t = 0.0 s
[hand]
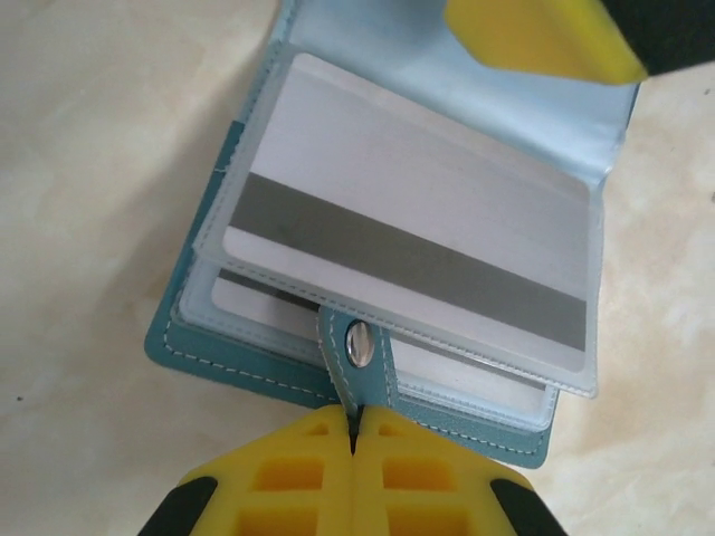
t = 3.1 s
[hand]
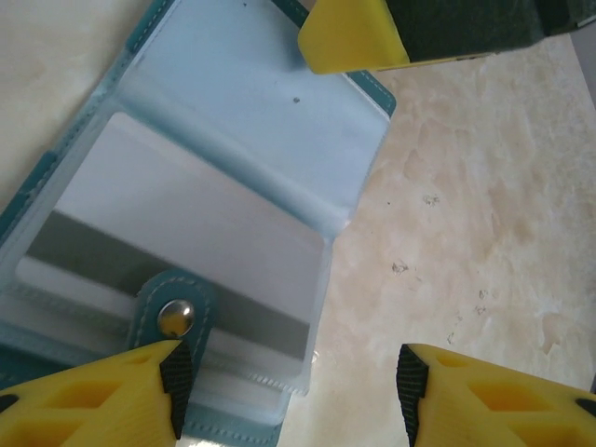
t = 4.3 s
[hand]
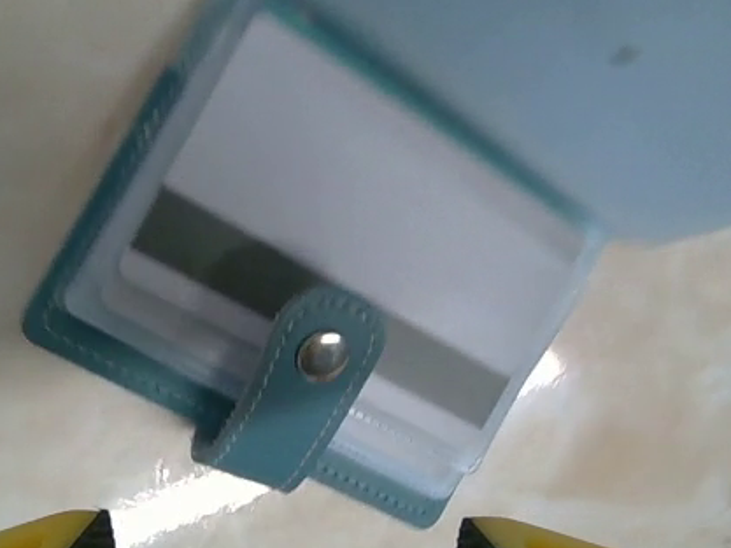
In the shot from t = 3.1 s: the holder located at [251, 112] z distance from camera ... 13.0 centimeters.
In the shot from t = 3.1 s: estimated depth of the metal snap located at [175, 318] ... 9.5 centimeters.
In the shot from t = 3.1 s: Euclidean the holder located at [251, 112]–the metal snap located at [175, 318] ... 7.5 centimeters.
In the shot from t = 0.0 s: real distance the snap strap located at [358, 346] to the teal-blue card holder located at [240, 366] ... 3.0 centimeters.
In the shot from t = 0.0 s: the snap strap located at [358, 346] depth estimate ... 9.3 centimeters.
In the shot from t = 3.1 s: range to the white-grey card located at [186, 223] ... 10.7 centimeters.
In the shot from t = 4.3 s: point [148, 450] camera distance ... 14.0 centimeters.
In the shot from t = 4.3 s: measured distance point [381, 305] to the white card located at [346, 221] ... 1.9 centimeters.
